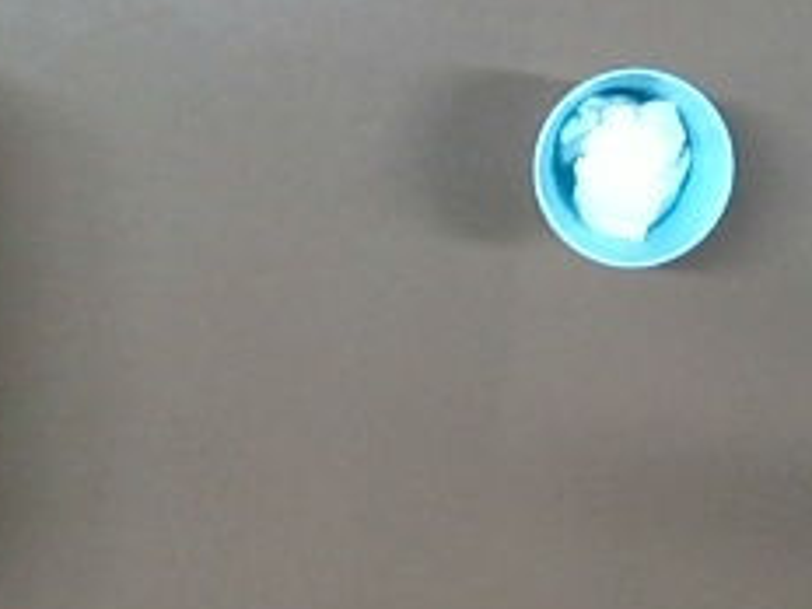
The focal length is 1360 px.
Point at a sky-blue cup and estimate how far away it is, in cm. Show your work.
Location: (698, 201)
Edges: (565, 99), (701, 235)
Span in pixels = √((701 − 565)² + (235 − 99)²) = 192 px
Real span ≈ 8.1 cm
Distance = focal length × real span ÷ span in pixels = 1360 × 8.1 ÷ 192 = 57.4 cm
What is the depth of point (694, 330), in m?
0.619
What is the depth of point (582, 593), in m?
0.641
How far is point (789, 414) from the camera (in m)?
0.622
